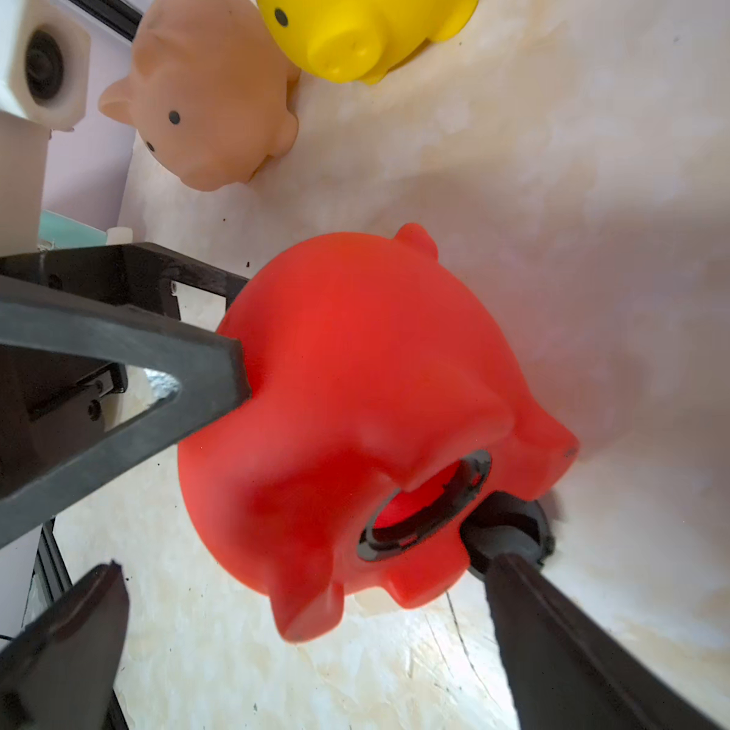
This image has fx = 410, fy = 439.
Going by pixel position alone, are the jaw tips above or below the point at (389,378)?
Below
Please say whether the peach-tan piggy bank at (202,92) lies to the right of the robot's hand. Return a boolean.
False
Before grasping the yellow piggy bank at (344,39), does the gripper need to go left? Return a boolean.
False
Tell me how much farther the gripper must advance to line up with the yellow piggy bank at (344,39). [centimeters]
~15.5 cm
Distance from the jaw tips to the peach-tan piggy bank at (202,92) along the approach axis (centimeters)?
~21.8 cm
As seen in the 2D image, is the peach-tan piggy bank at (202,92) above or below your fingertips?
Above
